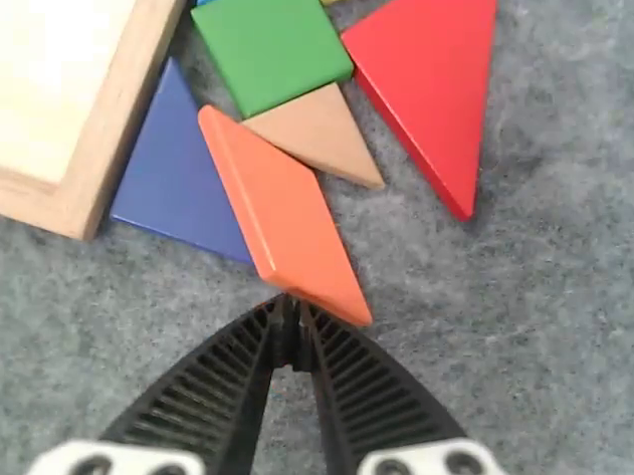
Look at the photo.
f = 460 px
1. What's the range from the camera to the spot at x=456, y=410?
roughly 0.140m
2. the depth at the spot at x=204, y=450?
roughly 0.079m
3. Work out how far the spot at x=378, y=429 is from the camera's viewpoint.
roughly 0.084m
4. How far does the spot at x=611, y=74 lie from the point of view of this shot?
roughly 0.153m
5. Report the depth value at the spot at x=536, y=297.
roughly 0.145m
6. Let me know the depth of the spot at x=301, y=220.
roughly 0.127m
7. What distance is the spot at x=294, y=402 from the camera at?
roughly 0.133m
